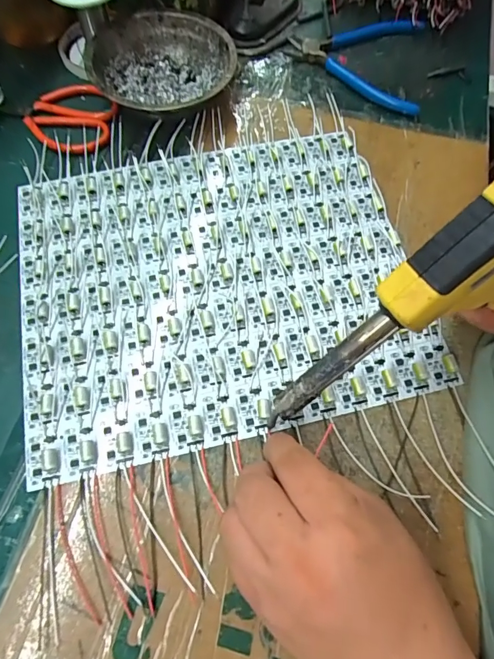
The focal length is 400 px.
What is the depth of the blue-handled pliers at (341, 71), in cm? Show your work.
Opposite edges: (290, 36), (418, 115)
Real size across the line of sight ≈ 15.2 cm
Size in pixels = √((418 - 290)² + (115 - 36)²) = 150 px
Depth = focal length × real size / size in pixels = 400 × 15.2 / 150 = 40.5 cm
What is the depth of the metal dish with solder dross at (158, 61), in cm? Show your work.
Opposite edges: (84, 59), (237, 62)
Real size across the line of sight ≈ 14.1 cm
Size in pixels = √((237 - 84)² + (62 - 59)²) = 153 px
Depth = focal length × real size / size in pixels = 400 × 14.1 / 153 = 36.9 cm
